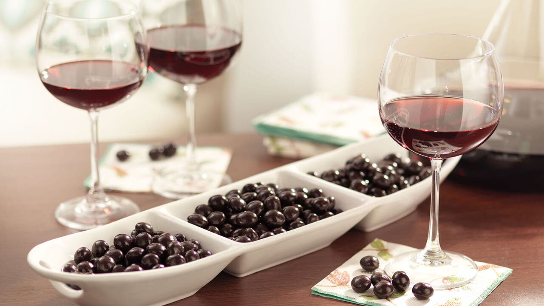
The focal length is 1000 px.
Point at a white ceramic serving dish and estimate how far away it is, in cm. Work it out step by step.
Position in the image: (290, 238)
Endpoints: (161, 211), (370, 209)
Size in the image = sqrt((370 - 161)**2 + (211 - 209)**2) = 209 px
Physical size ~ 18.1 cm
Distance = focal length * physical size / size in the image = 1000 * 18.1 / 209 = 86.6 cm
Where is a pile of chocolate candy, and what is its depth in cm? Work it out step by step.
Position in the image: (262, 211)
Endpoints: (187, 219), (335, 203)
Size in the image = sqrt((335 - 187)**2 + (219 - 203)**2) = 149 px
Physical size ~ 13.0 cm
Distance = focal length * physical size / size in the image = 1000 * 13.0 / 149 = 87.2 cm
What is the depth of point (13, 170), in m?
1.092
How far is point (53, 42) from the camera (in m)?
0.908
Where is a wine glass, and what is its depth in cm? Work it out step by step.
Position in the image: (439, 125)
Endpoints: (434, 286), (441, 34)
Size in the image = sqrt((441 - 434)**2 + (286 - 34)**2) = 252 px
Physical size ~ 20.1 cm
Distance = focal length * physical size / size in the image = 1000 * 20.1 / 252 = 79.8 cm
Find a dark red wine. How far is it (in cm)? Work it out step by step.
Position in the image: (438, 124)
Endpoints: (382, 121), (496, 126)
Size in the image = sqrt((496 - 382)**2 + (126 - 121)**2) = 114 px
Physical size ~ 9.0 cm
Distance = focal length * physical size / size in the image = 1000 * 9.0 / 114 = 78.9 cm
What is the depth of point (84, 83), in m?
0.907
